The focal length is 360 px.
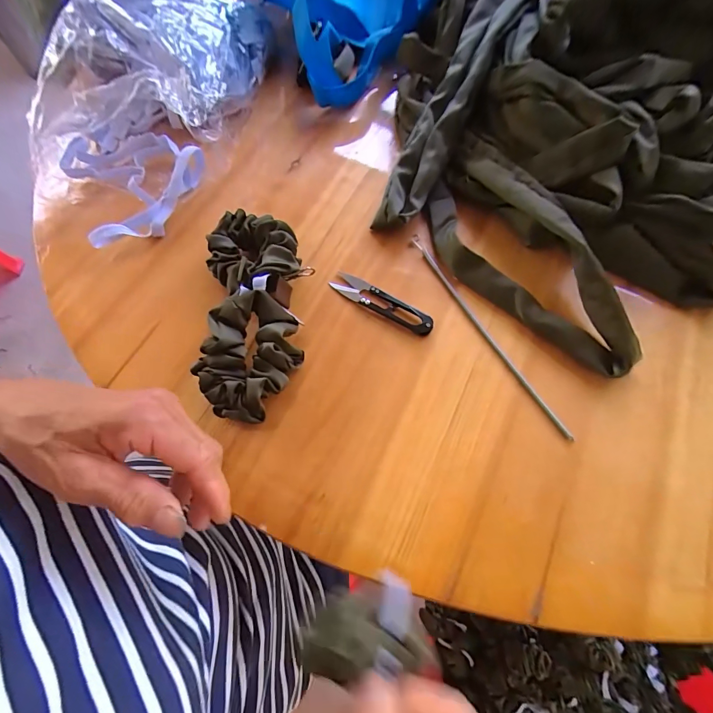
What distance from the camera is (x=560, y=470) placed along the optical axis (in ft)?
0.875

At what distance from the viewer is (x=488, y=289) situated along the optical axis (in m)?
0.323

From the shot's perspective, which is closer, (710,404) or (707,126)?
(710,404)

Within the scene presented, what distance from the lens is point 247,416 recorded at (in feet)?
0.904

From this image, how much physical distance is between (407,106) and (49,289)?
424mm

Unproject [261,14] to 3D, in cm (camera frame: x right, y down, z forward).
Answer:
(-13.3, -48.1, 51.3)

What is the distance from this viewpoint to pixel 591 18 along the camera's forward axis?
0.333 meters

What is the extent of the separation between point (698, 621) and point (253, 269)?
0.388 m

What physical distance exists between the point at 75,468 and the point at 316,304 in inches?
8.58

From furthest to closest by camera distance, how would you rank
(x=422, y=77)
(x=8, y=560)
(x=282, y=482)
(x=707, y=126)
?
(x=422, y=77) → (x=707, y=126) → (x=282, y=482) → (x=8, y=560)

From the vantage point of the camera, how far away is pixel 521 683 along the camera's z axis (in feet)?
1.935

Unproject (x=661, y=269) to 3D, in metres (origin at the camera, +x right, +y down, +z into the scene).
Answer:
(0.265, -0.076, 0.316)

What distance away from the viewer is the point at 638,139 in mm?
302

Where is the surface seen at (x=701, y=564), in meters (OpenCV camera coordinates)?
(0.225, 0.136, 0.238)

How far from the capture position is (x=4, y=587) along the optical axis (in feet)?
0.540

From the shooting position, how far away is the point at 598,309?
28.9 centimetres

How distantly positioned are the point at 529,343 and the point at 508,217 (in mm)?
128

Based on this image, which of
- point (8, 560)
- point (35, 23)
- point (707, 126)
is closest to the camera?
point (8, 560)

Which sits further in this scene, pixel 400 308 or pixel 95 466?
pixel 400 308

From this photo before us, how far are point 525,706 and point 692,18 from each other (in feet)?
2.985

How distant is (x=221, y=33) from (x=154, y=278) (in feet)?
1.048

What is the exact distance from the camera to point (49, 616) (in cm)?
17.0

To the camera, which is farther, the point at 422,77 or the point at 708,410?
the point at 422,77
